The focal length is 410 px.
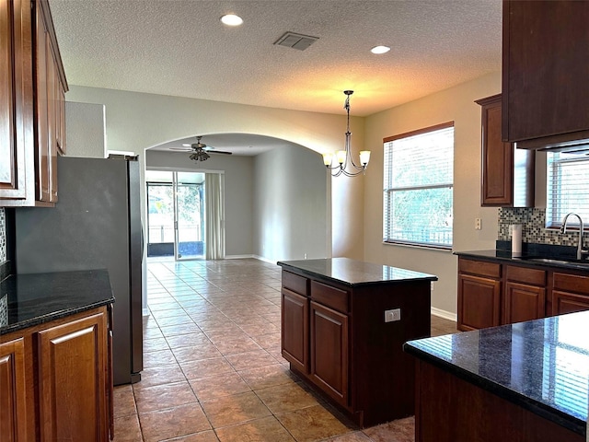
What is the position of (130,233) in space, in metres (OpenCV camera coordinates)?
(-1.23, 0.09, 3.11)

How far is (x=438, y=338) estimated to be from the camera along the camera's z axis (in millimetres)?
1365

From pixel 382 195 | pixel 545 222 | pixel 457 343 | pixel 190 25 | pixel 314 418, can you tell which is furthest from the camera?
pixel 382 195

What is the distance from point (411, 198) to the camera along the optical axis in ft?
18.1

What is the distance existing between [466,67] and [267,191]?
21.6 ft

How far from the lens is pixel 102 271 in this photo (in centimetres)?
293

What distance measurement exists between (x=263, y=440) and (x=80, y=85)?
4309 millimetres

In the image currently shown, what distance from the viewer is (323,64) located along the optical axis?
4059 millimetres

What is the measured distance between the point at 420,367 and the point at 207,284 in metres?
6.23

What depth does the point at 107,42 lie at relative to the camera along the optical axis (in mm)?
3523

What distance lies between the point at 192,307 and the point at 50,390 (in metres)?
3.94

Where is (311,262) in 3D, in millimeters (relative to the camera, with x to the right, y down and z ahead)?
(136, 335, 3305)

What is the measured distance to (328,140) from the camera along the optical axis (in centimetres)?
618

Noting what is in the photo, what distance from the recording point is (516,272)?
349cm

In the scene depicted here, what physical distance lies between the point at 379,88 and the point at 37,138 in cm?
384

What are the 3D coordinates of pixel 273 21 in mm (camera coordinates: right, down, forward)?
(-157, -1509, 3129)

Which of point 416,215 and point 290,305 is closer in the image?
point 290,305

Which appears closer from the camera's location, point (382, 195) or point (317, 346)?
point (317, 346)

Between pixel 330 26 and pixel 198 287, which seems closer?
pixel 330 26

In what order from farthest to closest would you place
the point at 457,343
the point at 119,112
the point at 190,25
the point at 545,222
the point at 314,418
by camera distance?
1. the point at 119,112
2. the point at 545,222
3. the point at 190,25
4. the point at 314,418
5. the point at 457,343

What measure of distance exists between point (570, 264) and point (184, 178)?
9.06 meters

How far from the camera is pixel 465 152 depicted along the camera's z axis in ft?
15.4

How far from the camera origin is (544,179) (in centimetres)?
395
